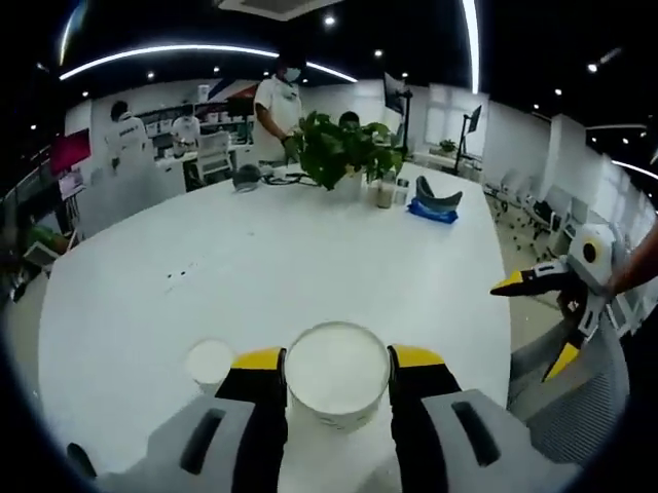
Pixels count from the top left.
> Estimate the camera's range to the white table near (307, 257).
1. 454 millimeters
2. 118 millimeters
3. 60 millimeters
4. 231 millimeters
1.
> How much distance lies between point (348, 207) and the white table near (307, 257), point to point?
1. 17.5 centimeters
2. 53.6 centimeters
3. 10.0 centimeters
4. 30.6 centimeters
4.
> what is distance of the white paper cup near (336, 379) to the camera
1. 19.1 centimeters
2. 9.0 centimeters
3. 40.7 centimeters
2.
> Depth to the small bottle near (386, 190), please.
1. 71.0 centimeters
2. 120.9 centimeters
1.
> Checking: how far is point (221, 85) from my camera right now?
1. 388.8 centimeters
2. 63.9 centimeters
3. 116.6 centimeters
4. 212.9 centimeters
1.
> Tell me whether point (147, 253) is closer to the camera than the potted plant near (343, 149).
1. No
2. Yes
2.
